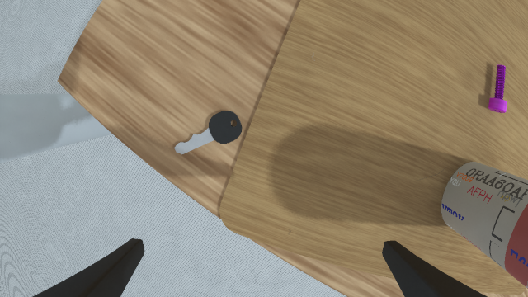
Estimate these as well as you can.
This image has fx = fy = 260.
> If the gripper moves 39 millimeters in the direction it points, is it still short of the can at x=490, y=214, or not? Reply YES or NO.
NO
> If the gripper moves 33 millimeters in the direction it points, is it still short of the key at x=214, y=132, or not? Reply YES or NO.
YES
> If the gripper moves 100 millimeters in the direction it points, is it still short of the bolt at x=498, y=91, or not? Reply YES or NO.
NO
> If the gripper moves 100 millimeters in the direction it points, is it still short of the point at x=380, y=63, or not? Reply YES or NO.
NO
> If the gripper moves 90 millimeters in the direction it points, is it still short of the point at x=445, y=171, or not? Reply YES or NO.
NO
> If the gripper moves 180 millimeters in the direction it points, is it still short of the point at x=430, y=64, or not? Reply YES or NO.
NO
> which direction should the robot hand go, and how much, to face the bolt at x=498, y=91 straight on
172 millimeters to the right, 67 millimeters up
